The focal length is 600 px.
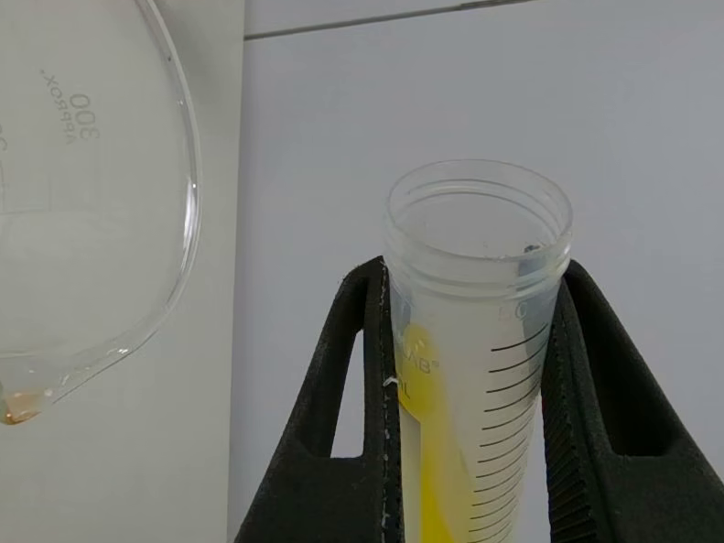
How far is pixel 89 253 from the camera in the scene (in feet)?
0.854

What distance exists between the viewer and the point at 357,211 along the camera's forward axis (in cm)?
38.8

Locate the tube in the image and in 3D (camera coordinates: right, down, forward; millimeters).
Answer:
(475,329), at (17, 9, 88)

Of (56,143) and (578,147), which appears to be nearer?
(56,143)

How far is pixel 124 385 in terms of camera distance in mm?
274

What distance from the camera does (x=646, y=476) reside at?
0.061m

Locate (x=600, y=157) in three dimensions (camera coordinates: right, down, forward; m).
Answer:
(0.146, -0.070, 0.355)

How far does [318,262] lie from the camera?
388 mm

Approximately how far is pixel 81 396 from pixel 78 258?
0.056 meters

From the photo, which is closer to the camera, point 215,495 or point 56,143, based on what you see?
point 56,143

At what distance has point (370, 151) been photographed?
0.395 m

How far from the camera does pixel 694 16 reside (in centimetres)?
35.8

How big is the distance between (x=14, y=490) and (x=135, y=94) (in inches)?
7.32

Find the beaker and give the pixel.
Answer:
(7, 191)

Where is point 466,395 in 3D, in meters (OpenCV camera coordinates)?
(0.017, 0.020, 0.094)

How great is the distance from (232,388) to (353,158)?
16.7 centimetres

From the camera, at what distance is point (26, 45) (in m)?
0.239

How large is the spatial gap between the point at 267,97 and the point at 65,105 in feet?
0.601
